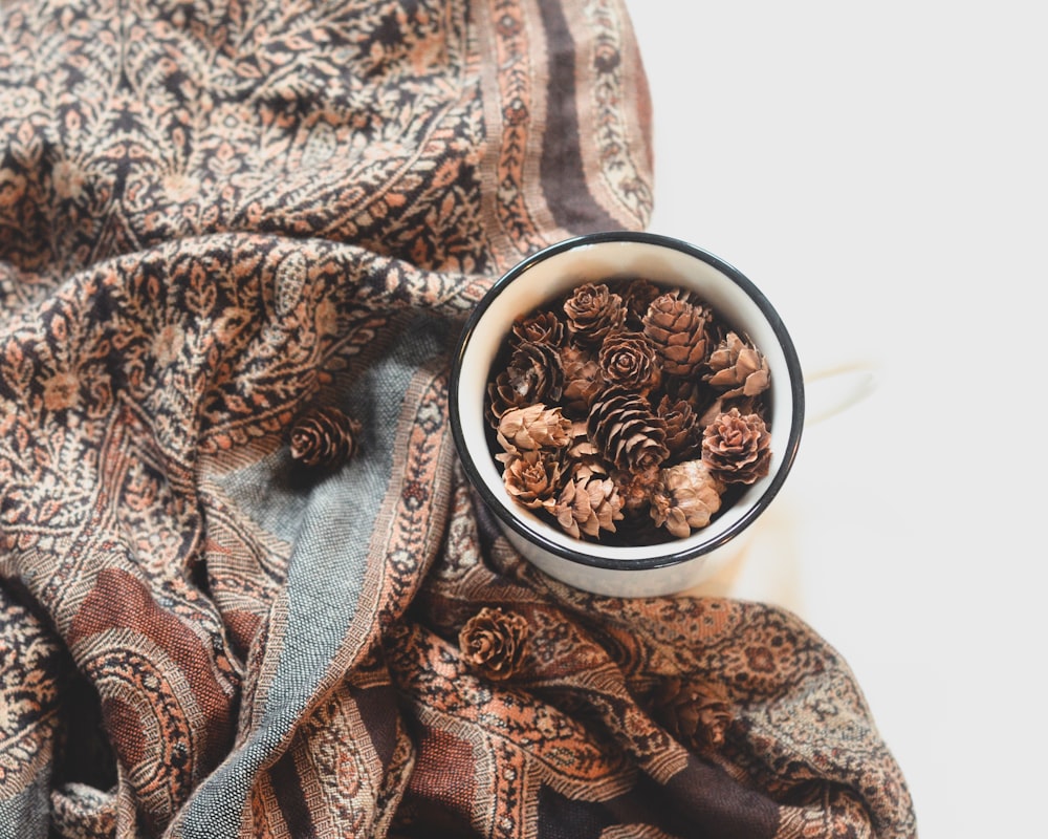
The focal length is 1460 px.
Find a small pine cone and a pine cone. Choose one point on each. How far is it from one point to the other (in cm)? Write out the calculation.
Small pine cone: pixel (678, 331), depth ≈ 35.5 cm
Pine cone: pixel (627, 430), depth ≈ 34.3 cm
Offset in the image plane ≈ 2.7 cm
Depth offset = 35.5 − 34.3 = 1.2 cm
Straight-line distance = √(offset in the image plane² + depth offset²) = √(2.7² + 1.2²) = 3.0 cm
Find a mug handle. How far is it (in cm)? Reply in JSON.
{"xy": [837, 388], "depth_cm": 39.0}
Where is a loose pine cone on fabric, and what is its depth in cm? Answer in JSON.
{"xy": [693, 711], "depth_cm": 41.2}
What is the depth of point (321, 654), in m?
0.392
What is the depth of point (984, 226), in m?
0.459
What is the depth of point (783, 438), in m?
0.346
